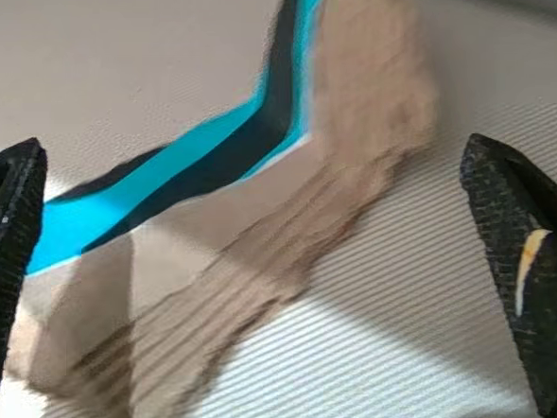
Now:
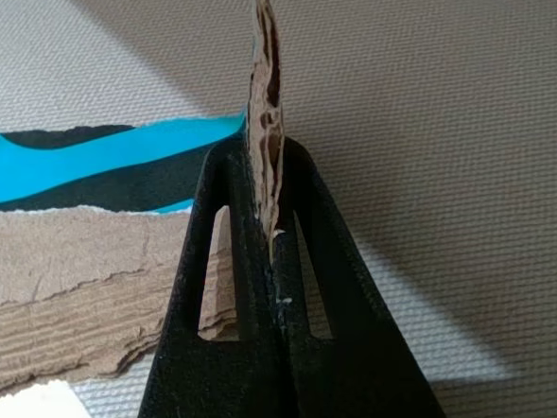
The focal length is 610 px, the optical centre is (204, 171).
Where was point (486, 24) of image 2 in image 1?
[271, 33]
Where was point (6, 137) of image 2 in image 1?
moved
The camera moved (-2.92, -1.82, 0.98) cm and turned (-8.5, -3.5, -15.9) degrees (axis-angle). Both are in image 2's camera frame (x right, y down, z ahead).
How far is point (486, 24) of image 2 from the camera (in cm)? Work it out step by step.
Same point in image 1: (271, 33)
Lens distortion: small
Without the rotation = (271, 33) rotated by (8.5, 3.5, 15.9) degrees = (363, -36)
Parallax in x = 363 - 486 = -123 px
Pixels from centre = 363 - 204 = 159 px
Depth = (focal length · move right - pixels from centre · move ahead) / parallax = (610 · (-2.92) - 159 · 0.98) / (-123) = (-1781.2 - 155.82) / (-123) = -1937.02 / (-123) = 15.7 cm
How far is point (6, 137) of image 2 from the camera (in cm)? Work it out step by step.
Same point in image 1: it moved, so can't triangulate
Estimated depth ≈ 14.7 cm
